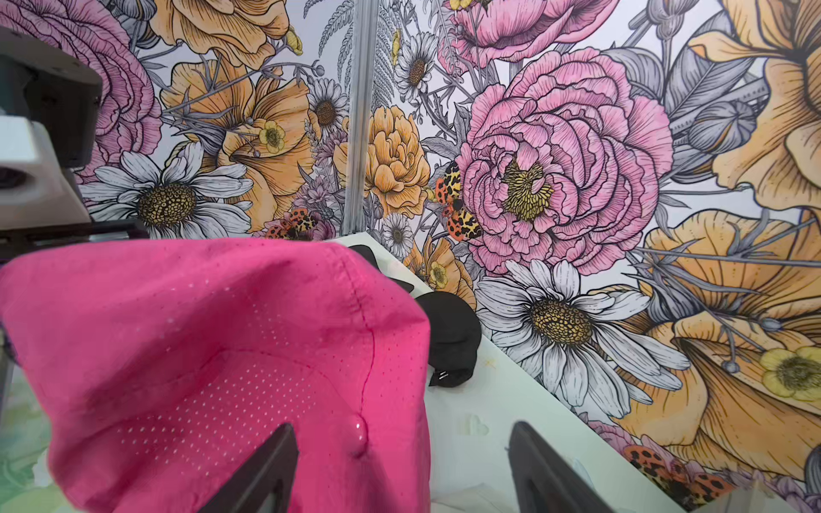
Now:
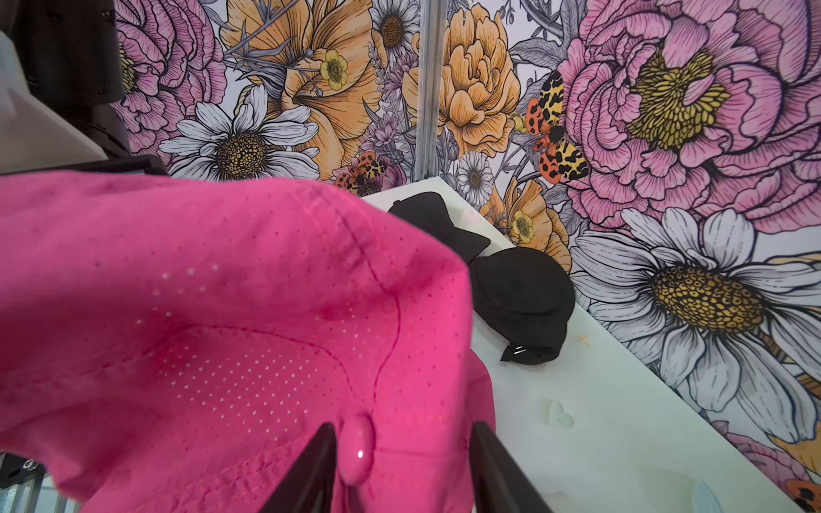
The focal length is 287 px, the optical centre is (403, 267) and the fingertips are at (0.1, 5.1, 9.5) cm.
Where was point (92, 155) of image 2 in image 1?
[82, 218]
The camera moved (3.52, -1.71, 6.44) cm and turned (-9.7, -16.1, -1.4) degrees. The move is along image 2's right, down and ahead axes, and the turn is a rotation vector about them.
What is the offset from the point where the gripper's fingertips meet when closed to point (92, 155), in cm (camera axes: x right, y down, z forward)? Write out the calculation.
Same point in image 1: (82, 218)
Lens distortion: small
Without the rotation = (82, 218) rotated by (9.7, 16.1, 1.4) degrees = (216, 177)
Shift in x = 216 − 92 = 124 px
Pixels from centre = 216 − 403 = -187 px
Depth = (focal length × move right − pixels from centre × move ahead) ÷ shift = (287 × 3.52 − (-187) × 6.44) ÷ 124 = (1010.24 − (-1204.28)) ÷ 124 = 2214.52 ÷ 124 = 17.9 cm
Right of the camera ≈ -19.4 cm
Down from the camera ≈ -6.6 cm
From the fingertips = (right, down, depth) − fingertips = (-19.4, -6.6, 17.9) − (0.1, 5.1, 9.5) = (-19.5, -11.7, 8.4) cm
Is that point where the fingertips would close? no
